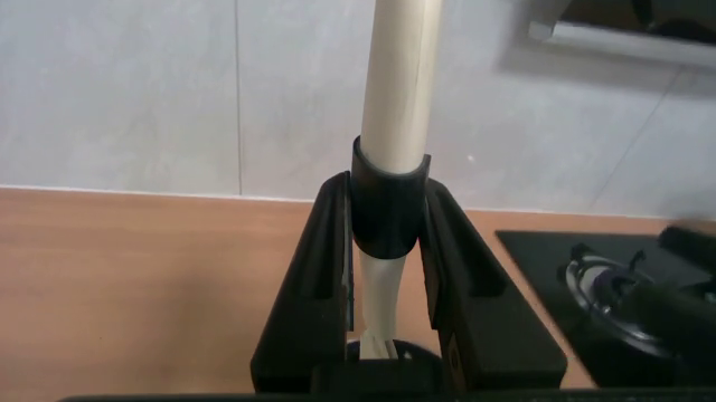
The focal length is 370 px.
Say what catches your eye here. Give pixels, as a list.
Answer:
- cream-handled white knife (399, 77)

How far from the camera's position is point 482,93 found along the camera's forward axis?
650 mm

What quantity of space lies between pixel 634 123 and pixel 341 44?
617 millimetres

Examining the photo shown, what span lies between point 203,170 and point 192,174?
20 millimetres

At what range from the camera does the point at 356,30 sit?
547mm

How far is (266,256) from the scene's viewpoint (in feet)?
1.852

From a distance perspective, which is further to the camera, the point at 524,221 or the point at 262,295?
the point at 524,221

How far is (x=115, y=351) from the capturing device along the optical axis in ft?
1.315

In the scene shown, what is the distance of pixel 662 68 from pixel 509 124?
27.0 centimetres

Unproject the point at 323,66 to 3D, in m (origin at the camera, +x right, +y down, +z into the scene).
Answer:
(-0.055, -0.218, 0.572)

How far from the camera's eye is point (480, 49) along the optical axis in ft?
1.961

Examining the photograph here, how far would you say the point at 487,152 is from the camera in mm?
737

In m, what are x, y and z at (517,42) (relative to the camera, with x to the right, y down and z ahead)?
(0.260, -0.267, 0.595)

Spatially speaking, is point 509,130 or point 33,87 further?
point 509,130

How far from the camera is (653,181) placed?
82.0 centimetres

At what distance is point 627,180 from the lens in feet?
2.637

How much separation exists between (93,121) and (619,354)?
2.765 feet
